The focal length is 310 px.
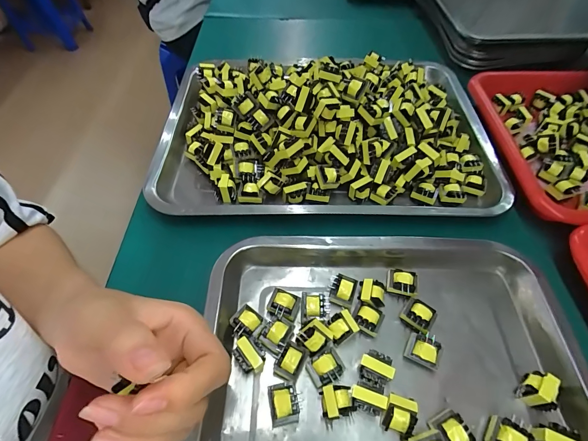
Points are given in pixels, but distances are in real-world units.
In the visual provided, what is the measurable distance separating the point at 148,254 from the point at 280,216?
136mm

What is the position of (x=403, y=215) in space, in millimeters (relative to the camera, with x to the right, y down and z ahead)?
(109, -5, 314)

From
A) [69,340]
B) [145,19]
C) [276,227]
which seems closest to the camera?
[69,340]

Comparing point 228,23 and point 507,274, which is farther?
point 228,23

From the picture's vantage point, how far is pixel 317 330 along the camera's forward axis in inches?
9.52

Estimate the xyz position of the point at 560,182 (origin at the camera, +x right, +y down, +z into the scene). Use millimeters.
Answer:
(283, -40, 335)

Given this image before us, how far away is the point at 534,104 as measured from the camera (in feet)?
1.40

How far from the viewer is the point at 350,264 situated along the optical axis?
0.961ft

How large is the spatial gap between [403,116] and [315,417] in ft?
0.97

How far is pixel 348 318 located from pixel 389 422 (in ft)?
0.24

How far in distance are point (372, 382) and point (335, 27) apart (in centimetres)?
59.9

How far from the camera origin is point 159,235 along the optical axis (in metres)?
0.31

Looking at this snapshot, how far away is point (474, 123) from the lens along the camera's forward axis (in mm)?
389

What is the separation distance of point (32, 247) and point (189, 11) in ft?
3.32

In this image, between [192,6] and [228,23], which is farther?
[192,6]

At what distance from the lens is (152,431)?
0.15m

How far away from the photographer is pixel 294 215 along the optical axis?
311 millimetres

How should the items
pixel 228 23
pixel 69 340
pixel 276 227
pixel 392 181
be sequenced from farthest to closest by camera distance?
pixel 228 23 > pixel 392 181 > pixel 276 227 > pixel 69 340

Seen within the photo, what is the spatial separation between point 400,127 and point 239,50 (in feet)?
1.46

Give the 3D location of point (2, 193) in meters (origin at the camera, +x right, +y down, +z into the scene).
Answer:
(-0.268, -0.025, 0.289)

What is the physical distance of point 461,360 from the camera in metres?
0.25

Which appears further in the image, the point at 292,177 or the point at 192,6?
the point at 192,6

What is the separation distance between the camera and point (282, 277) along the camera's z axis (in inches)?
11.54
